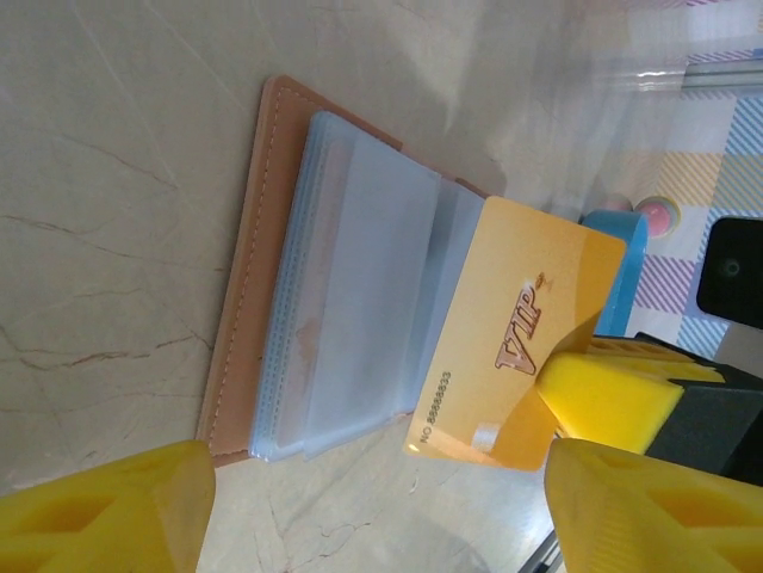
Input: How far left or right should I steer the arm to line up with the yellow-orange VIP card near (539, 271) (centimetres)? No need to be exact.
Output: 5 centimetres to the right
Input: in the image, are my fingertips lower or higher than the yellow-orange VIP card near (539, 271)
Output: Lower
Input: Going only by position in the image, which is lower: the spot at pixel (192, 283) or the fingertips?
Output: The fingertips
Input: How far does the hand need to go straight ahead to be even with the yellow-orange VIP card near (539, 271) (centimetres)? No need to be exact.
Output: Around 7 centimetres
